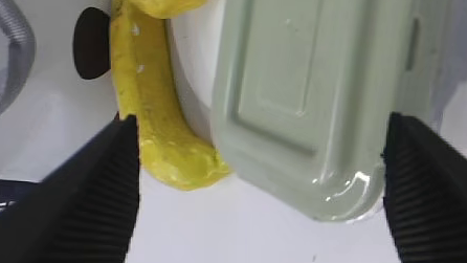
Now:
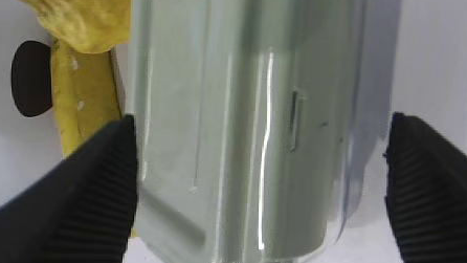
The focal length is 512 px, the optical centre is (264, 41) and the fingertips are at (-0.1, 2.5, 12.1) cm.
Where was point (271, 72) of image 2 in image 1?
[396, 0]
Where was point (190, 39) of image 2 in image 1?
out of view
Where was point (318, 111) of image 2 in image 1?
[430, 39]
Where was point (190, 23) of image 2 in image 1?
out of view
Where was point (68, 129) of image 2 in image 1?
[128, 90]
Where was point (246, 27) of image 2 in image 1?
out of view
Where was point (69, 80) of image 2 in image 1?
[131, 44]
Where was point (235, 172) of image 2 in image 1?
[353, 89]
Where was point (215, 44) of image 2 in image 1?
out of view
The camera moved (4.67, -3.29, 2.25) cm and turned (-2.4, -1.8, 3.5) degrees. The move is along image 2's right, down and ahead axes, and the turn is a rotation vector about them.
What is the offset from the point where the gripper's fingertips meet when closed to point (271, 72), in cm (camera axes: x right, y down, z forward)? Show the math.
In image 1: (396, 0)
Lens distortion: small
With the camera's turn undone = (396, 0) rotated by (2.4, 1.8, -3.5) degrees = (410, -31)
Disparity in x = 410 - 271 = 139 px
Pixels from centre = 410 - 264 = 146 px
Depth = (focal length * move right - pixels from centre * move ahead) / disparity = (512 * 4.67 - 146 * 2.25) / 139 = (2391.04 - 328.5) / 139 = 2062.54 / 139 = 14.8 cm
Right of the camera = (x - centre x) * depth / focal length = (271 - 264) * 14.8 / 512 = 0.2 cm
Down from the camera = (y - centre y) * depth / focal length = (72 - 41) * 14.8 / 512 = 0.9 cm
From the fingertips = (right, down, depth) - fingertips = (0.2, 0.9, 14.8) - (-0.1, 2.5, 12.1) = (0.3, -1.6, 2.7) cm
Would the fingertips close on that exact spot? no
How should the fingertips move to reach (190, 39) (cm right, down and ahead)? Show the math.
In image 1: out of view, so can't triangulate
Estimated depth: about 17.7 cm
Right of the camera = (x - centre x) * depth / focal length = (190 - 264) * 17.7 / 512 = -2.6 cm
Down from the camera = (y - centre y) * depth / focal length = (39 - 41) * 17.7 / 512 = -0.1 cm
From the fingertips = (right, down, depth) - fingertips = (-2.6, -0.1, 17.7) - (-0.1, 2.5, 12.1) = (-2.5, -2.6, 5.6) cm
Would the fingertips close on that exact spot? no
